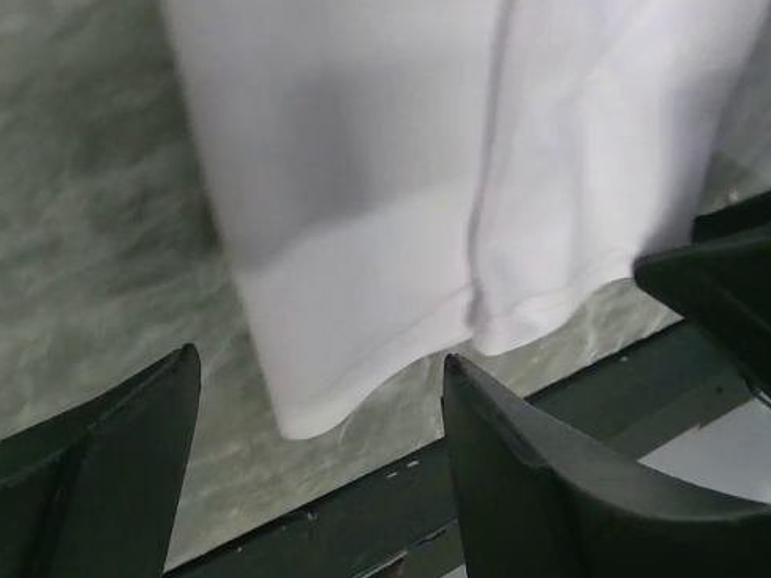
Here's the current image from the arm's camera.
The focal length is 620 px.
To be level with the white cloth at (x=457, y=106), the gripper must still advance 81 mm.
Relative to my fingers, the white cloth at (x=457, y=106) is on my right.
